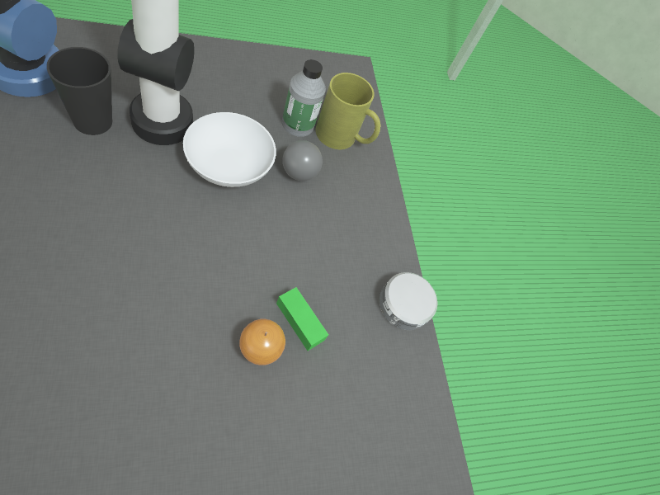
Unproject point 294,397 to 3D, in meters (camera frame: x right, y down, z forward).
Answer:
(-0.048, 0.200, 0.633)

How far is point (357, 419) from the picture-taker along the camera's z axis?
63.9 cm

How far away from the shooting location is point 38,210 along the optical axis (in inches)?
26.35

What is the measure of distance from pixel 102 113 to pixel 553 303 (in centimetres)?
179.6

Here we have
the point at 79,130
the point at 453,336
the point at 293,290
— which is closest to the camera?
the point at 293,290

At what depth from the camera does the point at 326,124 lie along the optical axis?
0.83 meters

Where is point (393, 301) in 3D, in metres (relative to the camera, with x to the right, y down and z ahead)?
(0.095, 0.080, 0.701)

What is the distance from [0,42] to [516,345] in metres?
1.75

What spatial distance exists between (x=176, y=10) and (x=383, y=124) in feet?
1.44

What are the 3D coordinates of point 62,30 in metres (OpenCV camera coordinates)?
(-0.475, -0.384, 0.839)

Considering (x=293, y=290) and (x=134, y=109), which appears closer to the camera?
(x=293, y=290)

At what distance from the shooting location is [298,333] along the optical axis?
66.9cm

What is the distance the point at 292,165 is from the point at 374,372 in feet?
1.13

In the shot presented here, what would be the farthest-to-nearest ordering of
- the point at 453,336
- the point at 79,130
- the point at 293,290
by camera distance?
the point at 453,336 → the point at 79,130 → the point at 293,290

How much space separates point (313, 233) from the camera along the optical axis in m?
0.77

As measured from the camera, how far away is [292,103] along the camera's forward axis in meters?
0.80

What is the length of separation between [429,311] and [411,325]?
3.5cm

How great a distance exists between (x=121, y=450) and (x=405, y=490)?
35.5 cm

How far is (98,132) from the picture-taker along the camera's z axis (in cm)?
75.0

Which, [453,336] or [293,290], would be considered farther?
[453,336]

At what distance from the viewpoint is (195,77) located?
86.5 centimetres

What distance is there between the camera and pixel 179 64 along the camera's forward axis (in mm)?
657

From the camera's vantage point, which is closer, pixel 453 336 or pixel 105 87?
pixel 105 87
